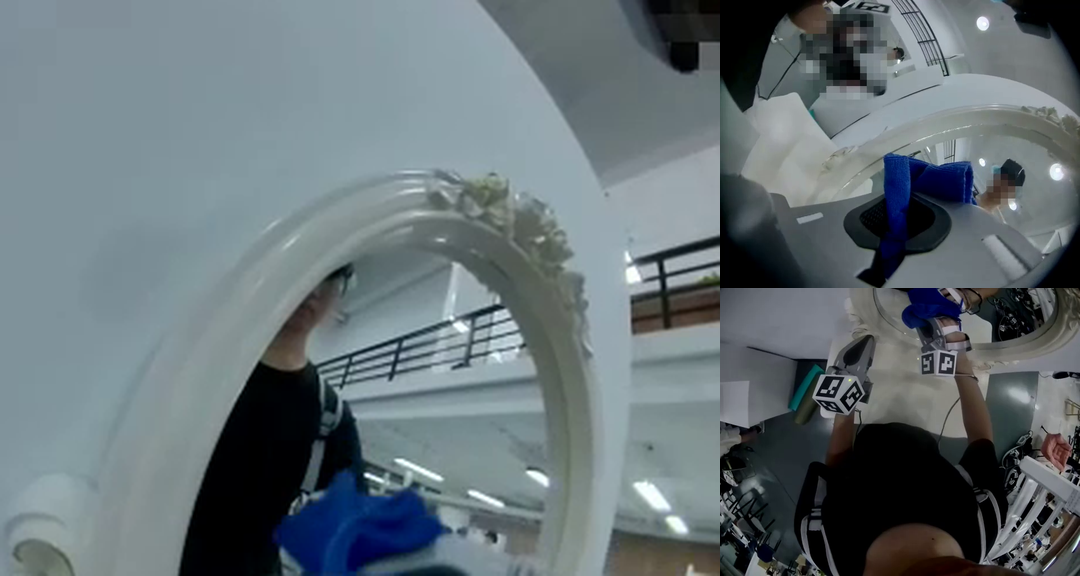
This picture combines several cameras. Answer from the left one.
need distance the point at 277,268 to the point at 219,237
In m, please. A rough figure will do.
0.04m.
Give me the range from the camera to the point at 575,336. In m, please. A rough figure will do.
0.41m.
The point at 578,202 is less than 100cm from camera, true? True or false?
True.
